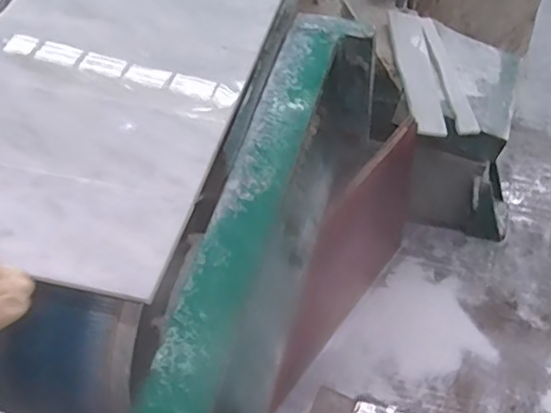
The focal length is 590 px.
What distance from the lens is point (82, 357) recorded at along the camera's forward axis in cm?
51.7

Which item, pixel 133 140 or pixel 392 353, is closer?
pixel 133 140

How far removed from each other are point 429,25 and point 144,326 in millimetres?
936

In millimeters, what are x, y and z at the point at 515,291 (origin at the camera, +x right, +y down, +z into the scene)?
(532, 190, 1267)

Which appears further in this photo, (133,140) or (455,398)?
(455,398)

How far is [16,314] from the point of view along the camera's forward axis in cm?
49.1

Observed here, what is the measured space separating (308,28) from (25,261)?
0.415 meters

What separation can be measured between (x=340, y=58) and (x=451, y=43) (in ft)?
1.901

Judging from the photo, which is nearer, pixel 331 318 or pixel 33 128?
pixel 33 128

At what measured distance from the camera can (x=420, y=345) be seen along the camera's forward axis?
4.003ft

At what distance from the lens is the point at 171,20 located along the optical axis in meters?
0.692

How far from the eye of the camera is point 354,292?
1.252 m

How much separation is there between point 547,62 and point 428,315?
911mm

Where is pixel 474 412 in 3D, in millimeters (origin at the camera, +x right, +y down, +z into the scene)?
(391, 405, 1127)

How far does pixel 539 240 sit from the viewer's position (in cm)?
134.1

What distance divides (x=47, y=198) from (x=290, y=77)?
285 millimetres

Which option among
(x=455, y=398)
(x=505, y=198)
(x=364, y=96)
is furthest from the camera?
(x=505, y=198)

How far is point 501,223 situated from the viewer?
1361mm

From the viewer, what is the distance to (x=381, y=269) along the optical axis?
51.53 inches

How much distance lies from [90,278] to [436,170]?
89.7 cm

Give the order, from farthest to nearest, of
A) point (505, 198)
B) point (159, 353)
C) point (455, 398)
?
point (505, 198) > point (455, 398) > point (159, 353)

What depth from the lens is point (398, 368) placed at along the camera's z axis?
3.930ft

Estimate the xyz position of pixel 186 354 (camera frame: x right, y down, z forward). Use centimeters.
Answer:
(-7.2, 12.2, 49.6)
